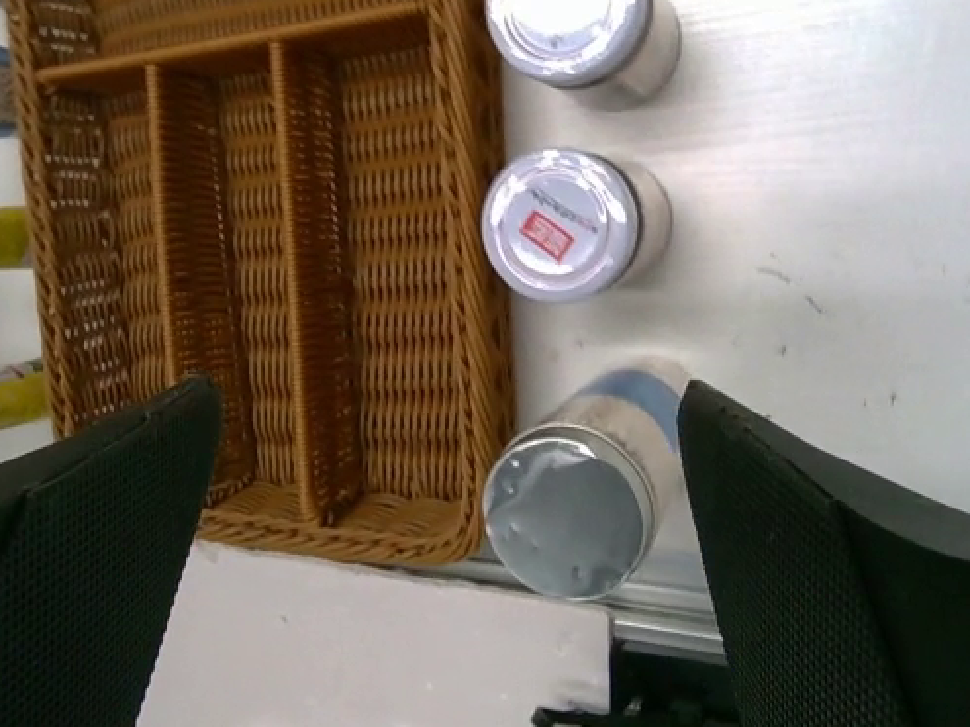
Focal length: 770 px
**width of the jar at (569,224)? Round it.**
2 in.

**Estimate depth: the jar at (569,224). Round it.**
12 in.

